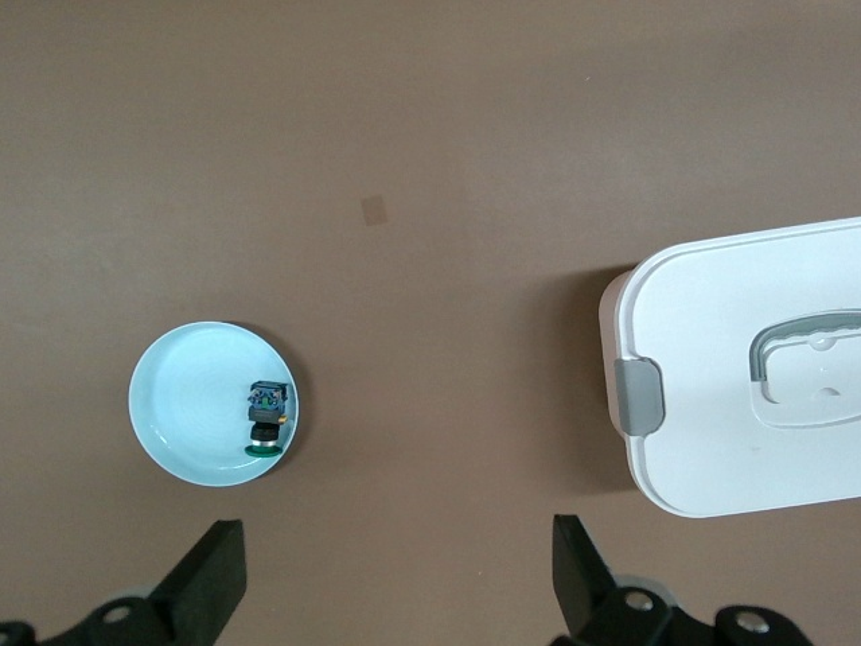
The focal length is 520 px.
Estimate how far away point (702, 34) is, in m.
0.542
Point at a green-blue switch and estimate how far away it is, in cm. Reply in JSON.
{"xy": [268, 419], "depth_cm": 55.3}
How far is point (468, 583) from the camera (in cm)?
61.1
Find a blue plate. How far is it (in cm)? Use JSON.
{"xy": [175, 419], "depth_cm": 58.0}
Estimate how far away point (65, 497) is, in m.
0.592
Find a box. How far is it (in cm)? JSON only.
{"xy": [727, 456], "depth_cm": 43.7}
